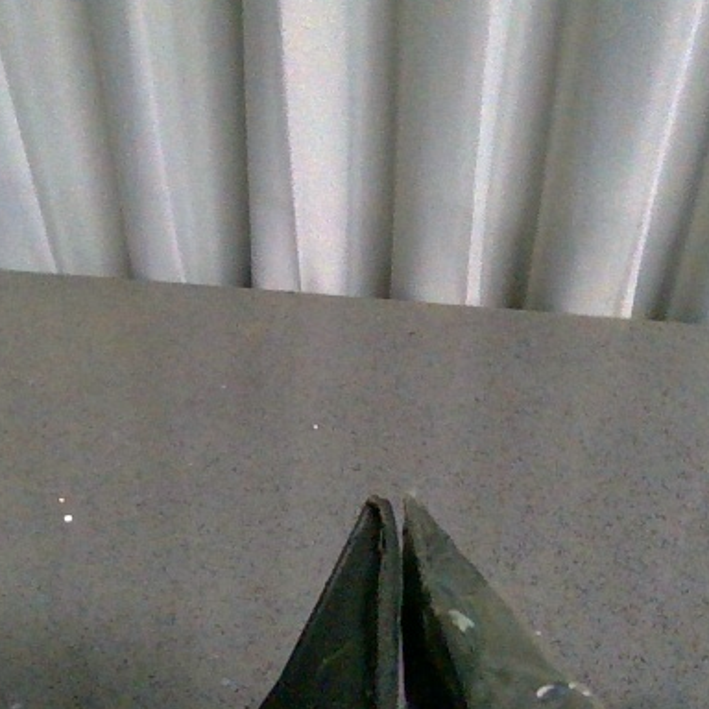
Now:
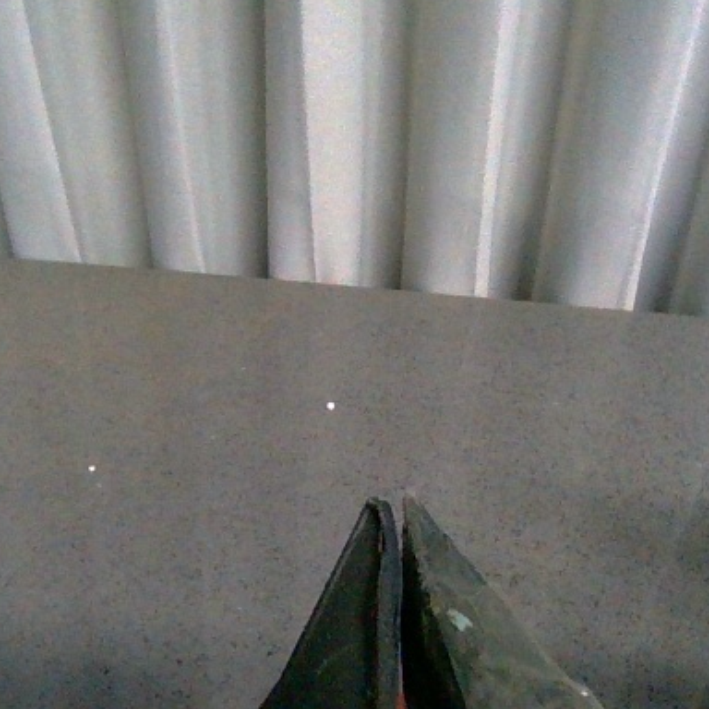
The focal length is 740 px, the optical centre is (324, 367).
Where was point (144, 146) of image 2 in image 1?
[120, 153]
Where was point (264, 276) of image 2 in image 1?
[247, 285]
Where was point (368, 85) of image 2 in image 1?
[352, 87]
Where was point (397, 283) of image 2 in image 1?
[386, 292]
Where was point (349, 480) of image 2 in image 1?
[335, 510]
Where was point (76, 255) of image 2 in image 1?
[51, 266]
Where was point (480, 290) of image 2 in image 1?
[472, 299]
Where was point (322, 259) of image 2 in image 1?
[307, 268]
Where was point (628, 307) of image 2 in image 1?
[626, 316]
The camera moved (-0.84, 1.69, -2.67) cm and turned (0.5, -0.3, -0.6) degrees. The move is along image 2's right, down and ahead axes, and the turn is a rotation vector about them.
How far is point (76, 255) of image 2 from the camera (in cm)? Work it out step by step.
Match in image 1: (51, 266)
Lens distortion: small
With the camera's turn undone = (51, 266) rotated by (-0.5, 0.3, 0.6) degrees = (57, 270)
Parallax in x = 57 - 76 = -19 px
Pixels from centre = 57 - 324 = -267 px
Depth = (focal length · move right - pixels from centre · move ahead) / parallax = (740 · (-0.84) - (-267) · (-2.67)) / (-19) = (-621.6 - 712.89) / (-19) = -1334.49 / (-19) = 70.2 cm
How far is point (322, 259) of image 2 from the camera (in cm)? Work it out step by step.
Match in image 1: (307, 268)
Lens distortion: small
With the camera's turn undone = (307, 268) rotated by (-0.5, 0.3, 0.6) degrees = (312, 274)
Parallax in y = 274 - 259 = 15 px
Pixels from centre = 274 - 367 = -93 px
Depth = (focal length · move down - pixels from centre · move ahead) / parallax = (740 · 1.69 - (-93) · (-2.67)) / 15 = (1250.6 - 248.31) / 15 = 1002.29 / 15 = 66.8 cm
